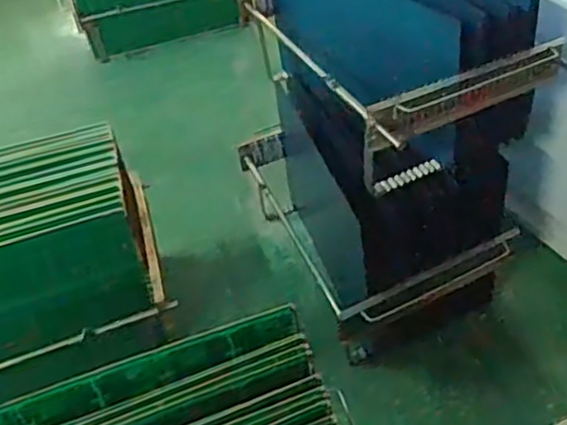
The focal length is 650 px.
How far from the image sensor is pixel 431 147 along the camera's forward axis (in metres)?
1.28

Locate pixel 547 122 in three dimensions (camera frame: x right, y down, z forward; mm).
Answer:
(625, -210, 1450)

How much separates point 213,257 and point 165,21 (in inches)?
47.93

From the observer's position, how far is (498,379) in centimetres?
145.0

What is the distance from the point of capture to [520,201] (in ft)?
5.31

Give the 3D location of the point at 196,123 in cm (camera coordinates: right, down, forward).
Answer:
(-30.1, -32.6, 240.8)

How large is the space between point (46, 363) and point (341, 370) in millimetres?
567

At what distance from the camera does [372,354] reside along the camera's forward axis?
1.44m

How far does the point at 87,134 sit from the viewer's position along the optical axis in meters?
1.54

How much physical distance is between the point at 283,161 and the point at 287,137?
95 mm

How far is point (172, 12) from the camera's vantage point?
103.03 inches

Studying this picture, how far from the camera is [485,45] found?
1.09m

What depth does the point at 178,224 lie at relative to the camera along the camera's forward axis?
2.03 metres

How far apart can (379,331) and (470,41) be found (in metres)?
0.67

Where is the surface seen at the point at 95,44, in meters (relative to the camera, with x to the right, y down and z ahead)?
(-0.726, -0.673, 2.661)

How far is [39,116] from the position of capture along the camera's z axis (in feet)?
7.86

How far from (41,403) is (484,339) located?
90.3 centimetres

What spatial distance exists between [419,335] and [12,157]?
954 millimetres
